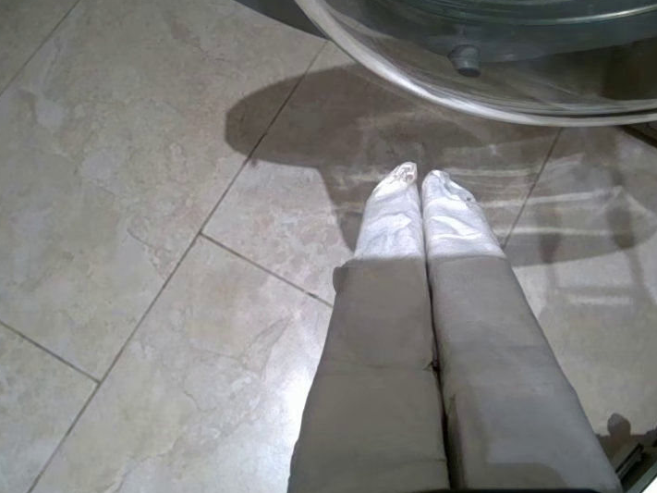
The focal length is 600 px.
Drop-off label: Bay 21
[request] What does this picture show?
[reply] It shows my two gripper fingers over a beige tiled floor, with a clear, curved, shiny-rimmed object at the top right.
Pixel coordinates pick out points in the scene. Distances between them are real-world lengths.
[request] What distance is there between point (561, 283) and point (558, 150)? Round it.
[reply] About 0.18 meters, straight-line.
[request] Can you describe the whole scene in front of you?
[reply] I'm looking down at a beige tiled floor with thin dark grout lines and several shadows across it. My two long grey gripper fingers with white tips reach in from the bottom. At the top right is a curved, see-through surface with a shiny rim.
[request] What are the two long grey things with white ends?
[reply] My gripper's fingers
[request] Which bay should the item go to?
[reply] Bay 21
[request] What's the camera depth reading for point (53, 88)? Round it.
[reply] Approximately 0.83 meters.
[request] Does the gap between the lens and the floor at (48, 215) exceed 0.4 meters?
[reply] yep
